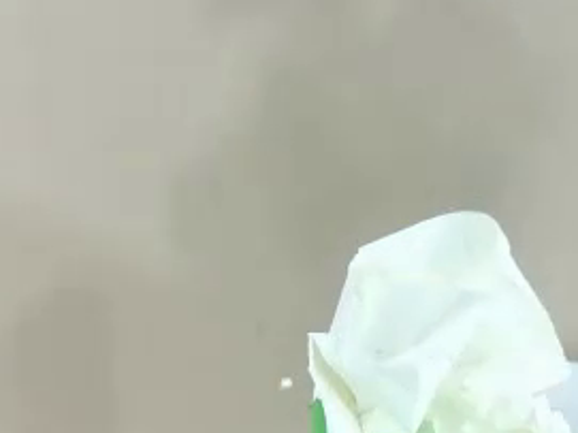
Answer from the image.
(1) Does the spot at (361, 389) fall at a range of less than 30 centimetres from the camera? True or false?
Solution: true
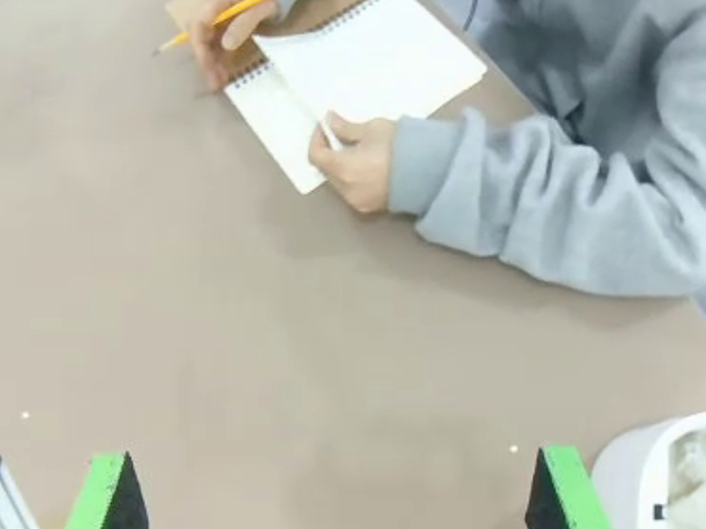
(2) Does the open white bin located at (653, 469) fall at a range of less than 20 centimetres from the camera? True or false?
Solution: false
